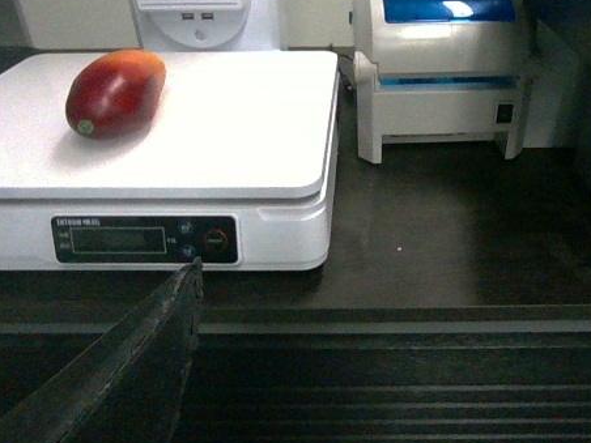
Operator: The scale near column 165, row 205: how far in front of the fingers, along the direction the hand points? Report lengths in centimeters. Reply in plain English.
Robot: About 21.9 cm.
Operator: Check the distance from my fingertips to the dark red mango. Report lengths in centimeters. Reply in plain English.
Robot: I estimate 35.0 cm.
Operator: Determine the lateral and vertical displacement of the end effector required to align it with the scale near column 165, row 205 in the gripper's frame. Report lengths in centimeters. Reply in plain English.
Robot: You'd move 14.7 cm to the left and 13.9 cm down.
